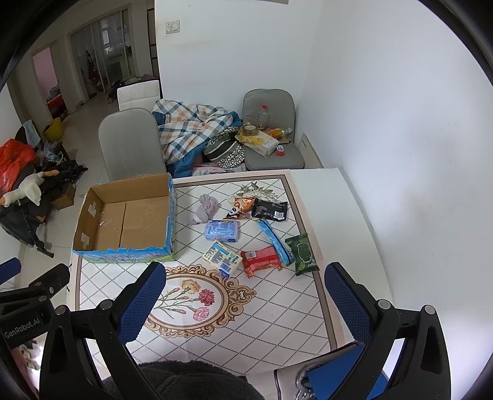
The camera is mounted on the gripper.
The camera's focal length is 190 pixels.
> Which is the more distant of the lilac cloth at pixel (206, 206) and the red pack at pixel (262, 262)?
lilac cloth
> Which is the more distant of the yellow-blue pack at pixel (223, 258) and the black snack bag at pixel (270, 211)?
black snack bag
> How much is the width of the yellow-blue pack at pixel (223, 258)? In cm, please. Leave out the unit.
6.1
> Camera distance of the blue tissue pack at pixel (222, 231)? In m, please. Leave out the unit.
0.544
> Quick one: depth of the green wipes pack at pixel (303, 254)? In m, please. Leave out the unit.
0.517
